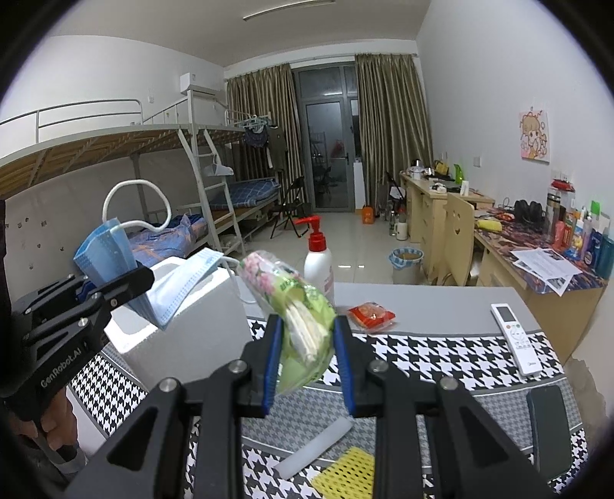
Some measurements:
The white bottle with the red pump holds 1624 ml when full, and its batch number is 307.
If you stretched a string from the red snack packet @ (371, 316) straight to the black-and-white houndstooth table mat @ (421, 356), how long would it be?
0.4 ft
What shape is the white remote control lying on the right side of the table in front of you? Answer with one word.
Rectangular
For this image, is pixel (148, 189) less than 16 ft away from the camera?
yes
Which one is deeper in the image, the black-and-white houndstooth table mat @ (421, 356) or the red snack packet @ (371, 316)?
the red snack packet
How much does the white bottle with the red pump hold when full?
1624 ml
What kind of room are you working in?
A dorm room with bunk beds
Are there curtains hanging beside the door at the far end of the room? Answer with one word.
Yes
